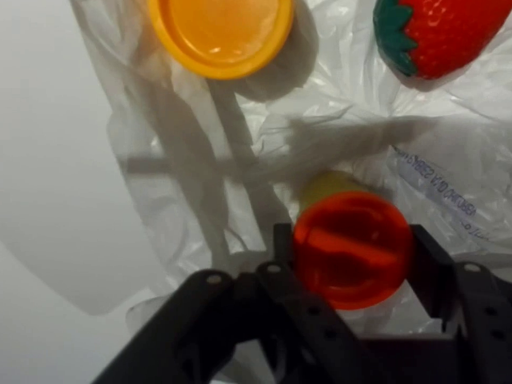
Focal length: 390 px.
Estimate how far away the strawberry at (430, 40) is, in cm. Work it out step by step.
True size ≈ 4.1 cm
Opposite edges: (376, 40), (491, 40)
Size in pixels = 491 − 376 = 115 px
Distance = focal length × true size ÷ size in pixels = 390 × 4.1 ÷ 115 = 13.9 cm
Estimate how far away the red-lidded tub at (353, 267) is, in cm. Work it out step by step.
True size ≈ 4.9 cm
Opposite edges: (299, 209), (401, 285)
Size in pixels = √((401 − 299)² + (285 − 209)²) = 127 px
Distance = focal length × true size ÷ size in pixels = 390 × 4.9 ÷ 127 = 15.0 cm
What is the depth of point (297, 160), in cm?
19.7
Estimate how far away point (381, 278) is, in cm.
15.3
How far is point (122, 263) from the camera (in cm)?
25.3
